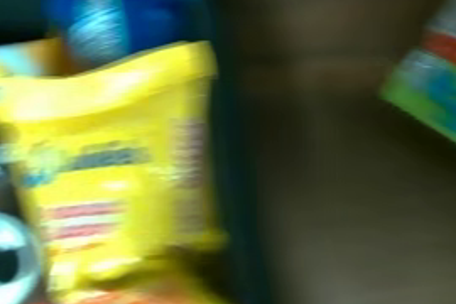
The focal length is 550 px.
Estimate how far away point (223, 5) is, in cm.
23.5
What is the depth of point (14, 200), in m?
0.162
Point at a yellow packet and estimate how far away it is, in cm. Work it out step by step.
Location: (97, 124)
Opposite edges: (101, 68), (141, 260)
Apparent size = √((141 - 101)² + (260 - 68)²) = 196 px
True size ≈ 5.4 cm
Distance = focal length × true size / apparent size = 550 × 5.4 / 196 = 15.2 cm
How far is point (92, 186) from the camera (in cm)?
15.0
